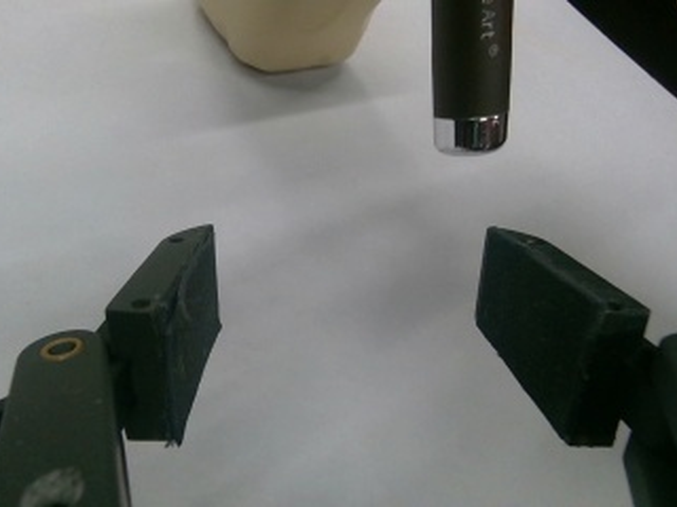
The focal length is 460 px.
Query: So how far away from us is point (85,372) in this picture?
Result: approx. 5.9 cm
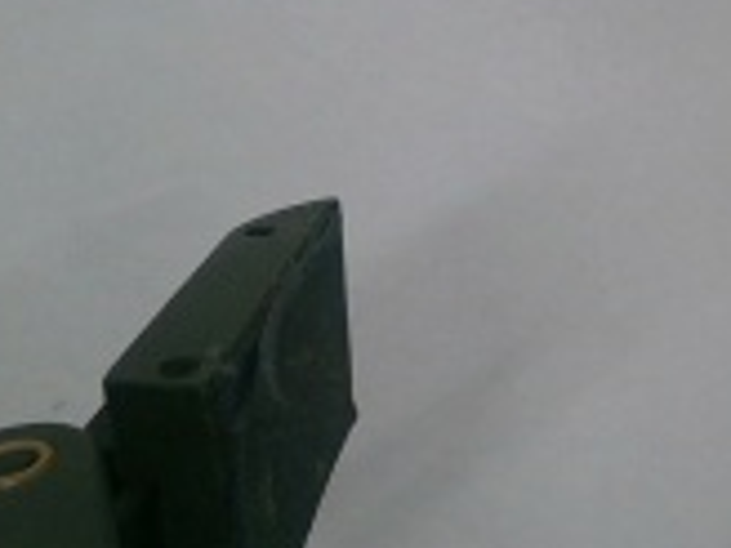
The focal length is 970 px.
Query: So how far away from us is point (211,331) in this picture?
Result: approx. 8.0 cm
